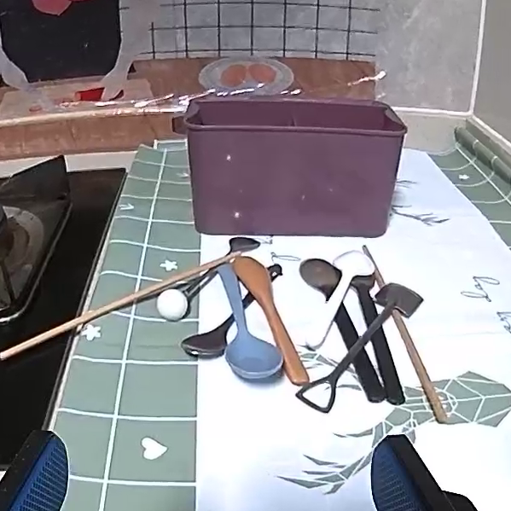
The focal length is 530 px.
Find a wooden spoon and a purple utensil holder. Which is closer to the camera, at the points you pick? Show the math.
Wooden spoon: at (273, 312), depth ≈ 37.7 cm
Purple utensil holder: at (294, 176), depth ≈ 44.0 cm
Comparison: 37.7 < 44.0
Closer: wooden spoon
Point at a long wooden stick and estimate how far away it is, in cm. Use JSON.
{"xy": [122, 308], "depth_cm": 38.7}
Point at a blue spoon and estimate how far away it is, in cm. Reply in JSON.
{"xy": [247, 346], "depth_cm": 34.8}
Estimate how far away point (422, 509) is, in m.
0.083
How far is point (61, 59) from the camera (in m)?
0.599
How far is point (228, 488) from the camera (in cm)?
26.5
